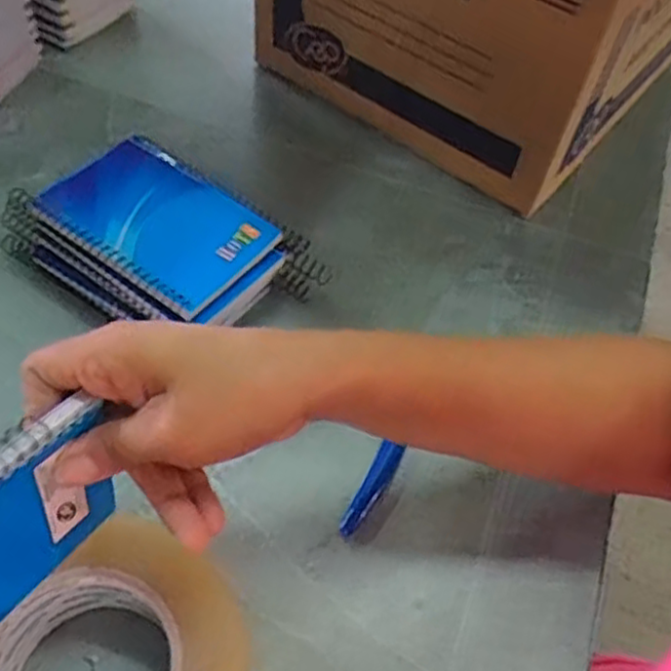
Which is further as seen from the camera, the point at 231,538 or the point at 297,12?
the point at 297,12

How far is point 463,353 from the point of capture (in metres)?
0.30

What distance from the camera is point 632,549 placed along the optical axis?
0.61m

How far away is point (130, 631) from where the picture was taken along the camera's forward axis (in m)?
0.34

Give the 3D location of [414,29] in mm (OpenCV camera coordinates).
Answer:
(55, -213, 495)

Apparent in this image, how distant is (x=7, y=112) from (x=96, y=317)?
0.779 feet

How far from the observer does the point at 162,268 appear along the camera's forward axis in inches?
15.84

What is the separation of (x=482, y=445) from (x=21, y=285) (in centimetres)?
30.8

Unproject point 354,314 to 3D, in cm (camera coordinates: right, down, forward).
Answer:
(1.3, -1.4, 47.4)

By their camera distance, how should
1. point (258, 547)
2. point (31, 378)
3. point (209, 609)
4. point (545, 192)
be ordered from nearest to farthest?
point (31, 378)
point (209, 609)
point (258, 547)
point (545, 192)

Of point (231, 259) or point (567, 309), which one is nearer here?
point (231, 259)

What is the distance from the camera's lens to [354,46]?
0.54 m

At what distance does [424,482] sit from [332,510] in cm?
5.4

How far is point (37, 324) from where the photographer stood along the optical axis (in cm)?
43.8

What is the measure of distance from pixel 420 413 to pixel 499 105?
0.28m

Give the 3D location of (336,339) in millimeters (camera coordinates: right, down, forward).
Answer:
(1, 2, 276)

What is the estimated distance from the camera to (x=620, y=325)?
1.583ft

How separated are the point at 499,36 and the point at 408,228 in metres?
0.14

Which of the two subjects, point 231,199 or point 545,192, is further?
point 545,192

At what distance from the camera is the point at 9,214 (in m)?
0.46

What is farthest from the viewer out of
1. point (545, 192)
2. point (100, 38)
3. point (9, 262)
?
point (100, 38)

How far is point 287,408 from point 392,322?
0.721ft

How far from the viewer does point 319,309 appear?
0.47 metres
